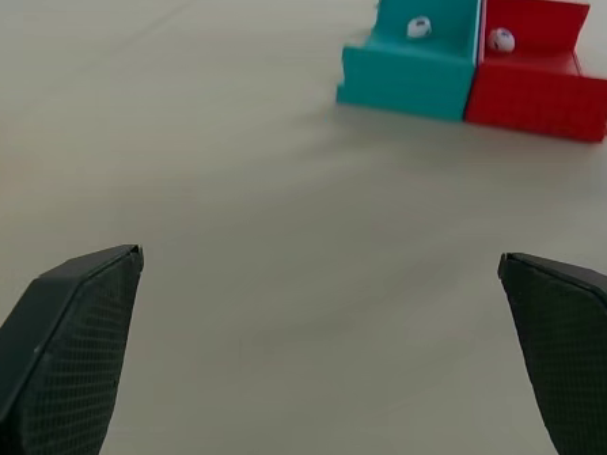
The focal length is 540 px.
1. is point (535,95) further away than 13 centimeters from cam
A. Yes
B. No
A.
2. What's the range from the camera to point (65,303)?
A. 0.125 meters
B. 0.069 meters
B.
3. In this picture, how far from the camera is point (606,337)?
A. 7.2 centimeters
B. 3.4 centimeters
A.
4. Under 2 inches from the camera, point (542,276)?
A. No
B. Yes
A.
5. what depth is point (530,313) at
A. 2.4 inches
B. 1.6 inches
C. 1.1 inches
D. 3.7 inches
D.
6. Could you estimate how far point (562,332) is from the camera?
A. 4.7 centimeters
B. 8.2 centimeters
B.
